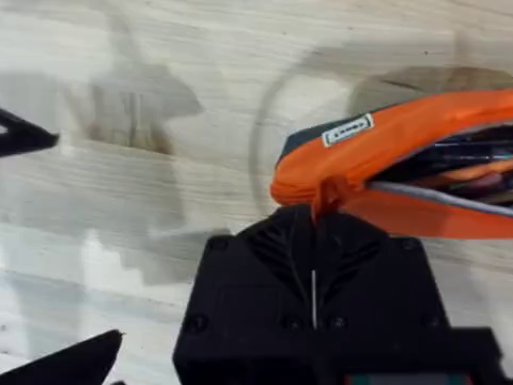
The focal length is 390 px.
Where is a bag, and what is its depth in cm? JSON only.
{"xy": [345, 155], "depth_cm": 22.0}
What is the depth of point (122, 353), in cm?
37.5
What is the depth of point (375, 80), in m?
0.306
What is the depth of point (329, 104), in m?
0.312
